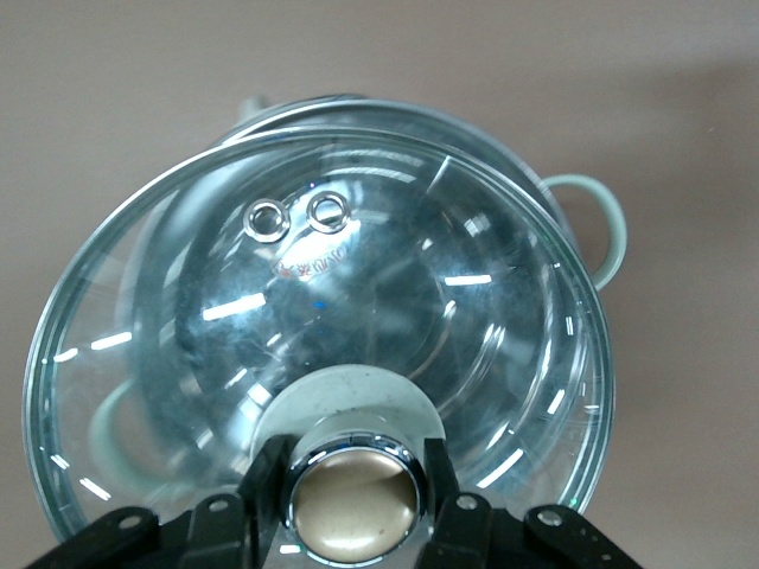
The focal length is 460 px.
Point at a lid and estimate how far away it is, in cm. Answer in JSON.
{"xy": [291, 254], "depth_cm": 19.9}
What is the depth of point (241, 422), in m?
0.199
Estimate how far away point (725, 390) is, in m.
0.412
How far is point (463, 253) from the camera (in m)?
0.205
